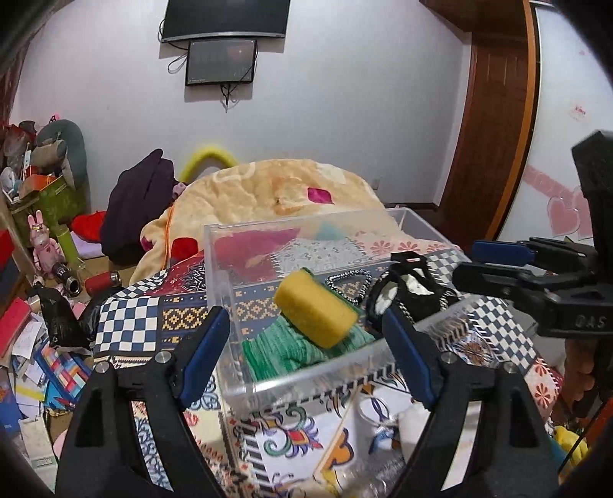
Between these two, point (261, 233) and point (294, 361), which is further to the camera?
point (261, 233)

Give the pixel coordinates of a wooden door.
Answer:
(494,115)

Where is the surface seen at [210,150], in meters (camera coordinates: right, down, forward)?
(-0.602, -0.599, 1.282)

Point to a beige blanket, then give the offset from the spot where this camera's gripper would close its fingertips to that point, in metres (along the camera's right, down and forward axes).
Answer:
[276,191], offset (-0.098, -0.210, 0.593)

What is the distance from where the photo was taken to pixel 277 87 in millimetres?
1205

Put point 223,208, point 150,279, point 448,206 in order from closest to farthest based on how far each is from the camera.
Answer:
1. point 150,279
2. point 223,208
3. point 448,206

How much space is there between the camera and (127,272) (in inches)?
23.32

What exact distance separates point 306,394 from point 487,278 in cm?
15.0

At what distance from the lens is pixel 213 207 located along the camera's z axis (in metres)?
0.66

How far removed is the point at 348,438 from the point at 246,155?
152.6 cm

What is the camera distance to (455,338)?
8.63 inches

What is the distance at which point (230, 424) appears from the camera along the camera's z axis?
0.457 feet

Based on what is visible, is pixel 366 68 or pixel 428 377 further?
pixel 366 68

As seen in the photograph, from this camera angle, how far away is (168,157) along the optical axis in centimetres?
121.4

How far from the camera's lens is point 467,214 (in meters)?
1.86

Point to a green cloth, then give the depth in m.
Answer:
[290, 346], 0.169 m

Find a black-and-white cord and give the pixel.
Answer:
(348, 282)

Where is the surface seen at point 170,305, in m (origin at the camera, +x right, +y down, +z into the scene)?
(-0.150, 0.063, 0.221)

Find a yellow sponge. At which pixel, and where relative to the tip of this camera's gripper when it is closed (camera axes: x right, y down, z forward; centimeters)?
(316, 306), offset (0.7, 0.7, 3.4)

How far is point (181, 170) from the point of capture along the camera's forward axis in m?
1.29

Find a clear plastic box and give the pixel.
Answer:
[306,377]

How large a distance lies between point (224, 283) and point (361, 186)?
2.432ft

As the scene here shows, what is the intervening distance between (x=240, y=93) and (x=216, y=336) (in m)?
1.48
